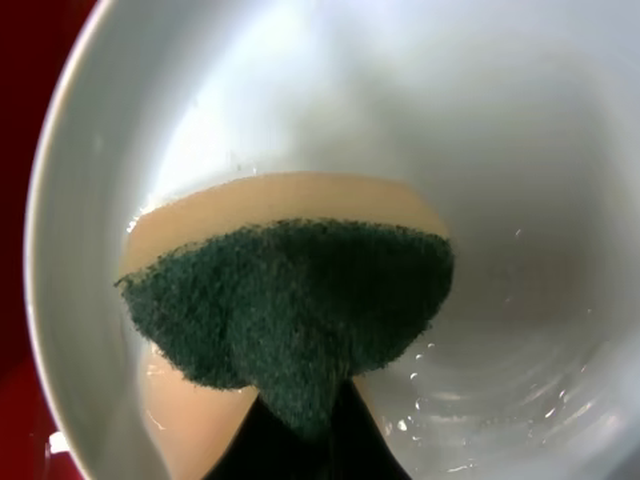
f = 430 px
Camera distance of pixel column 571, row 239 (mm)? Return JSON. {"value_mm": 110}
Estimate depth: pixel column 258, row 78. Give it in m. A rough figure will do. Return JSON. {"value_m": 0.09}
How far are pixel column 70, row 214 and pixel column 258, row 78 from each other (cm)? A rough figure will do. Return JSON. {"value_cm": 5}
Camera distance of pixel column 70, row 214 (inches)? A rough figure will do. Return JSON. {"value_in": 3}
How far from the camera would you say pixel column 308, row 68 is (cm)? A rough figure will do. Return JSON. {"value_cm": 9}
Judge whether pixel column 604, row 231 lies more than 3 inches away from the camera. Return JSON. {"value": true}
